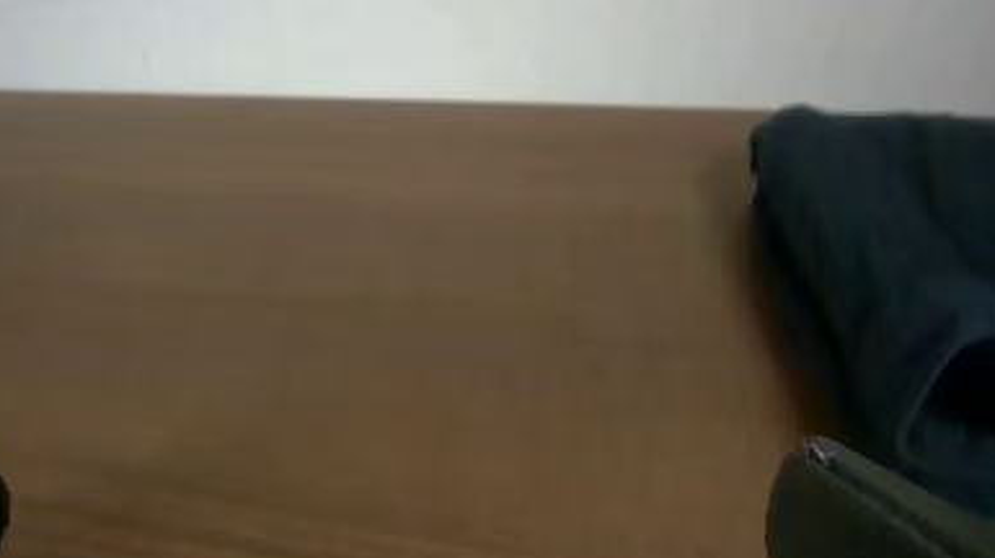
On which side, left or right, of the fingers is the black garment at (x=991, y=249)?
right
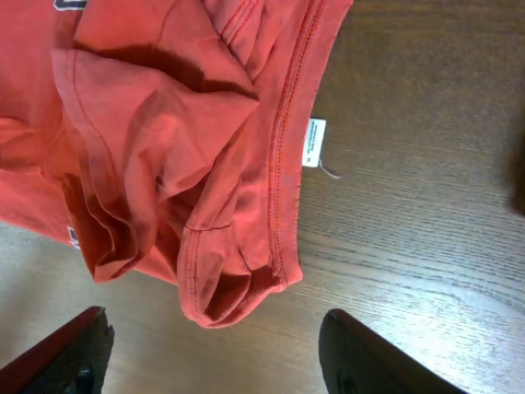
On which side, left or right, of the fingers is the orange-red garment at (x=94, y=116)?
left
